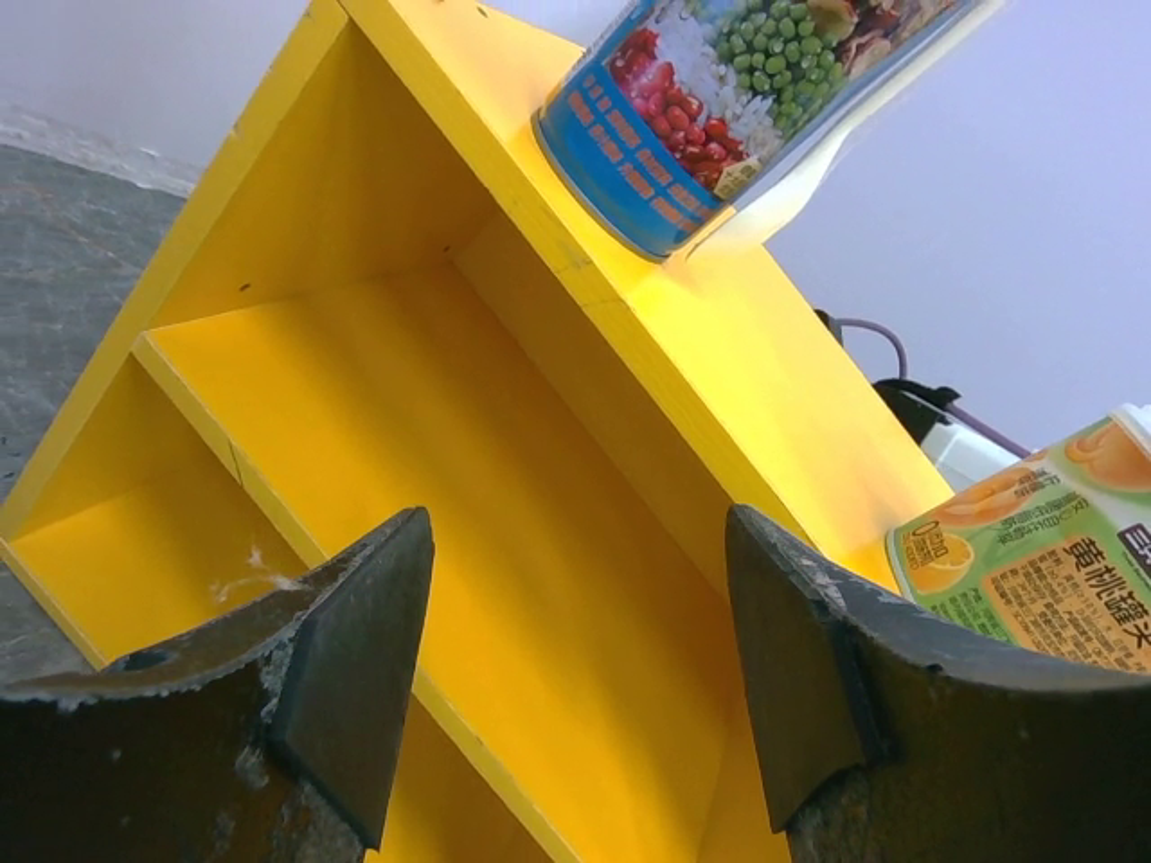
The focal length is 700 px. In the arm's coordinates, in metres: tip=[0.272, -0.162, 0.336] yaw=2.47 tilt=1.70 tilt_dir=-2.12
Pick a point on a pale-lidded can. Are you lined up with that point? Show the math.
Pale-lidded can: at (1033, 558)
Where the gripper would land if it went straight down: (266, 749)
Offset right in the picture ≈ 0.133 m
Offset up in the picture ≈ 0.030 m
Picture right, in the arm's axes = (cos(yaw), sin(yaw)) = (cos(2.47), sin(2.47)) = (-0.783, 0.622)
Picture up, in the arm's axes = (-sin(yaw), cos(yaw)) = (-0.622, -0.783)
Move = offset right × picture right + offset up × picture up = 0.133 × (-0.783, 0.622) + 0.030 × (-0.622, -0.783) = (-0.123, 0.059) m
Goal = tip + move = (0.272, -0.162) + (-0.123, 0.059) = (0.149, -0.103) m
Distance to move = √((-0.123)² + 0.059²) = 0.136 m
Lined up (within 0.02 m)? 0.136 ≥ 0.02, so no
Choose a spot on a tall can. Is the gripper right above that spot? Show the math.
Tall can: at (696, 94)
Where the gripper would land if it went straight down: (266, 749)
Offset right in the picture ≈ -0.016 m (as if seen from straight overhead; perspective puts the point's pixel right of the landing spot)
Offset up in the picture ≈ 0.102 m
Picture right, in the arm's axes = (cos(yaw), sin(yaw)) = (cos(2.47), sin(2.47)) = (-0.783, 0.622)
Picture up, in the arm's axes = (-sin(yaw), cos(yaw)) = (-0.622, -0.783)
Move = offset right × picture right + offset up × picture up = -0.016 × (-0.783, 0.622) + 0.102 × (-0.622, -0.783) = (-0.051, -0.090) m
Goal = tip + move = (0.272, -0.162) + (-0.051, -0.090) = (0.221, -0.252) m
Distance to move = √((-0.051)² + (-0.090)²) = 0.103 m
Lined up (within 0.02 m)? 0.103 ≥ 0.02, so no
